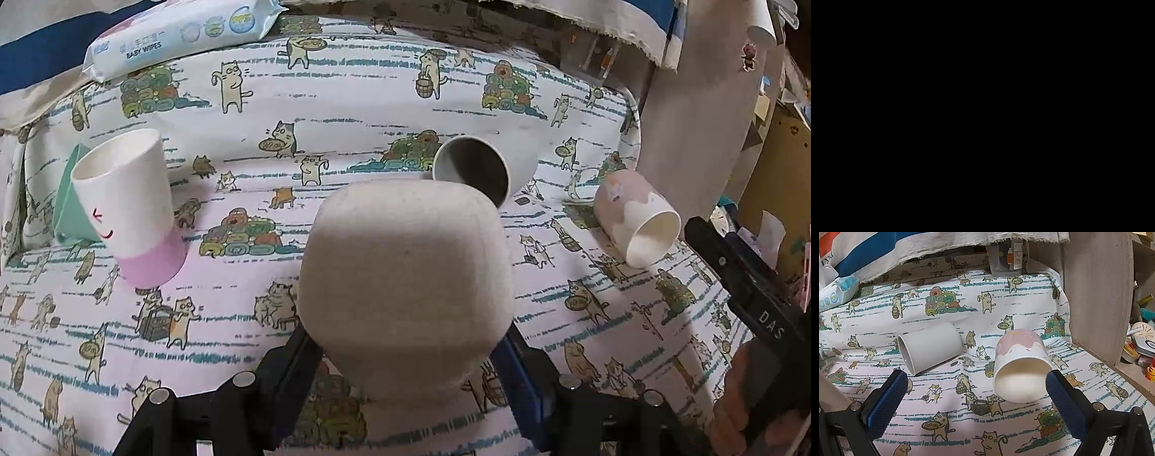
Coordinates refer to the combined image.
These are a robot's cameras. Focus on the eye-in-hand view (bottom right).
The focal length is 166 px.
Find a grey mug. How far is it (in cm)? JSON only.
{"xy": [930, 349], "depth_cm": 28.2}
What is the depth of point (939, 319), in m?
0.353
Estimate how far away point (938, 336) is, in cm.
29.9
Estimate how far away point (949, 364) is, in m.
0.322
